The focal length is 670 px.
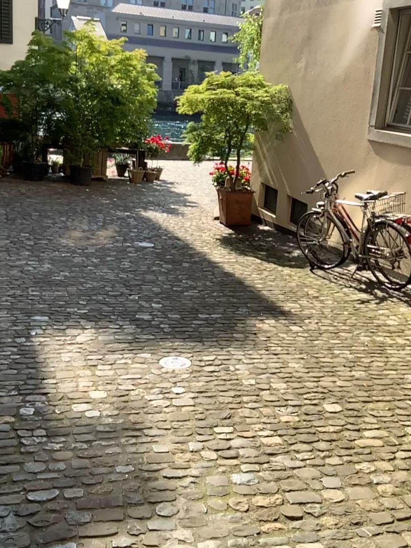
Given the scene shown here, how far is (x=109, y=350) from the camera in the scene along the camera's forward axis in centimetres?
424

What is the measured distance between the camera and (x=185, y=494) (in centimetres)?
267

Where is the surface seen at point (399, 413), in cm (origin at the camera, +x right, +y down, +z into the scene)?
(102, 73, 353)

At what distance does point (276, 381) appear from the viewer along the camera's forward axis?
388 centimetres

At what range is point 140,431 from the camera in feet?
10.4

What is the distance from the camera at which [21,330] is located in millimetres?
4471

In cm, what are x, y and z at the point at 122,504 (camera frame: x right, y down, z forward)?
(-31, 86, 258)

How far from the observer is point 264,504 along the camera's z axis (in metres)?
2.63

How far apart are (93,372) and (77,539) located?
1.54 meters

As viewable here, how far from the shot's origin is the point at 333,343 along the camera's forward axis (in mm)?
4589

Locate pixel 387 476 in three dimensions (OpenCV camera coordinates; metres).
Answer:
(0.77, 0.86, 2.89)

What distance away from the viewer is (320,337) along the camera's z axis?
4.72m

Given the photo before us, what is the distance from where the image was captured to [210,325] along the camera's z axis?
4955 mm
